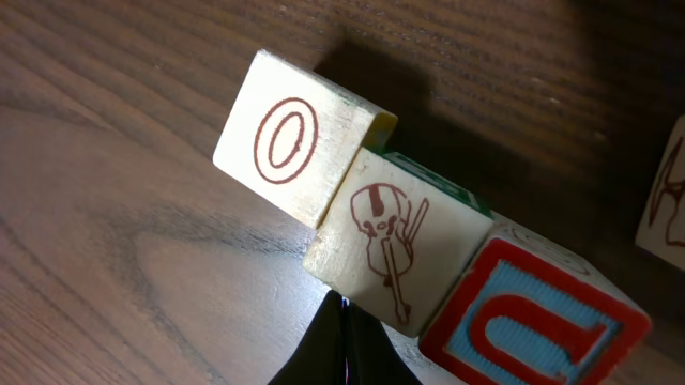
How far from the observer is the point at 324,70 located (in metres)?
0.099

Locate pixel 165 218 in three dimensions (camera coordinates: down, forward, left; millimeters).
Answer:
(10, 125, 63)

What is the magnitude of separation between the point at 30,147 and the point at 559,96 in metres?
0.190

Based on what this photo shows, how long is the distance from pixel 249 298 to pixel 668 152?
12.1 centimetres

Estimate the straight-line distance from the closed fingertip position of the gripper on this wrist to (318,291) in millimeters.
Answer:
17

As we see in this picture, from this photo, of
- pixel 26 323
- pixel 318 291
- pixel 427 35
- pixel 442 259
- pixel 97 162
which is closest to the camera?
pixel 442 259

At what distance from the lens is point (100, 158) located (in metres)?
0.131

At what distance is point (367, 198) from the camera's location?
0.070m

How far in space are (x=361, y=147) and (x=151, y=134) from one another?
0.289ft

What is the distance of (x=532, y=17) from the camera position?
0.269 ft

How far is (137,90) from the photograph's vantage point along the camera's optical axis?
0.396ft

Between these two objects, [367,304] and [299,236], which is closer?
[367,304]

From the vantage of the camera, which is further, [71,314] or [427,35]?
[71,314]

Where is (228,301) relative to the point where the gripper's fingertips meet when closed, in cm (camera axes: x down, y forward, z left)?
(0.4, 2.6, 3.9)

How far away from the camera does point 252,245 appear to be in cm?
11.5

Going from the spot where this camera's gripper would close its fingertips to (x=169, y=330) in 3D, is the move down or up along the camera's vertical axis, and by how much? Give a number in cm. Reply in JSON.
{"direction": "down", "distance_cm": 1.9}

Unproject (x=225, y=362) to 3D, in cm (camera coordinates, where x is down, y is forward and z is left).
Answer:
(6.2, 12.5, 4.1)

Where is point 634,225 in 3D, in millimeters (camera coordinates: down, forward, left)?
(8, 81, -70)

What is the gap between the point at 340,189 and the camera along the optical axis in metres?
0.072

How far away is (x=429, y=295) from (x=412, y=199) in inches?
0.77

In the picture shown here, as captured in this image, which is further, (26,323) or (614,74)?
(26,323)

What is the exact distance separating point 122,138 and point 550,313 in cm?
14.0

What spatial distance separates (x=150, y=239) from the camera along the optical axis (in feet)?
0.421

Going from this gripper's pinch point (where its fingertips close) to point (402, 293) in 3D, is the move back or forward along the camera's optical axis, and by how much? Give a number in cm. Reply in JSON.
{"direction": "back", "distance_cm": 2.4}

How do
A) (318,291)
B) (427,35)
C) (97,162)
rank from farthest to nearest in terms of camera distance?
(97,162) → (318,291) → (427,35)

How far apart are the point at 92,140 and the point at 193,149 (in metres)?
0.047

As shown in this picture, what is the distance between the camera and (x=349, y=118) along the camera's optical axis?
0.070 m
